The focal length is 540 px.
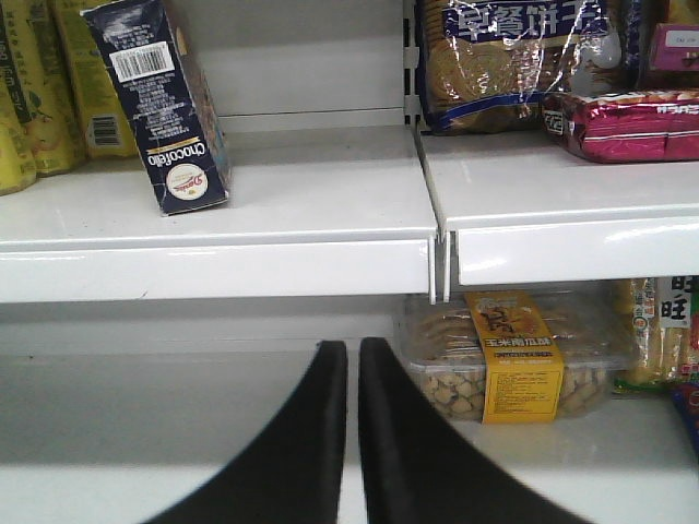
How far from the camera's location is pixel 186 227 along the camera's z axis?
0.314 metres

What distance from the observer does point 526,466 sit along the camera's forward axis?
0.517 metres

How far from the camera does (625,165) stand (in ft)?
1.148

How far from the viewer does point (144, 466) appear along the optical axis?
55.7 centimetres

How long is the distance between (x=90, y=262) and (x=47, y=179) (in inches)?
7.77

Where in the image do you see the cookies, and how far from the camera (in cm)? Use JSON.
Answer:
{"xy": [158, 109], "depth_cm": 30.9}

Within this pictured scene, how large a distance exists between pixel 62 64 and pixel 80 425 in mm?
400

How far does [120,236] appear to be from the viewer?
0.306 m

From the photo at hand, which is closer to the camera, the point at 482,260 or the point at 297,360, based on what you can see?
the point at 482,260

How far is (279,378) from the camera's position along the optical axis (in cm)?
67.8

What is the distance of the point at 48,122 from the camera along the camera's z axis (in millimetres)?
450

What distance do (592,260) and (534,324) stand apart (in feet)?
1.074

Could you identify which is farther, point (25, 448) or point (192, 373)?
point (192, 373)

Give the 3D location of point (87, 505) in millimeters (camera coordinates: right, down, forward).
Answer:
(-250, 248, 516)

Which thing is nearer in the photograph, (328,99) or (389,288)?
(389,288)

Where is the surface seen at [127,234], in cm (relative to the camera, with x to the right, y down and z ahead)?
(-12.8, -0.7, 31.0)

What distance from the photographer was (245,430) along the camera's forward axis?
595 millimetres

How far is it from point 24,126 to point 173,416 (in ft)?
1.165
